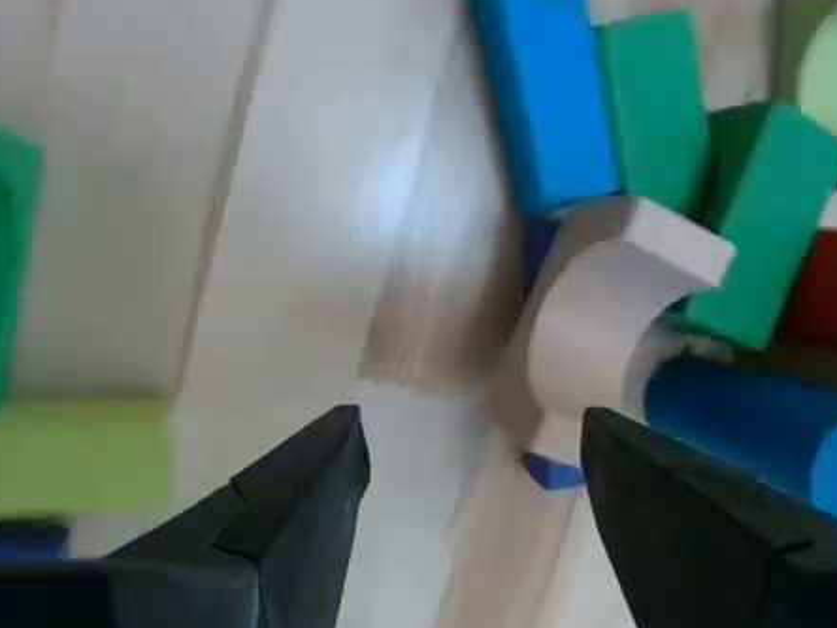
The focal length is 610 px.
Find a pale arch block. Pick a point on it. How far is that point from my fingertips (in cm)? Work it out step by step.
Where the fingertips would meet: pixel (479, 431), depth ≈ 10.9 cm
Pale arch block: pixel (638, 257), depth ≈ 13.6 cm
Ahead = object depth - fingertip depth = 13.6 - 10.9 = 2.7 cm
Right of the fingertips ≈ 3.8 cm
Down from the fingertips ≈ -3.4 cm
Total distance = sqrt(ahead^2 + right^2 + down^2) = sqrt(2.7^2 + 3.8^2 + (-3.4)^2) = 5.8 cm
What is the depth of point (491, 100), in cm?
16.4
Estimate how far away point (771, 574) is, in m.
0.058
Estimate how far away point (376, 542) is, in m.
0.177
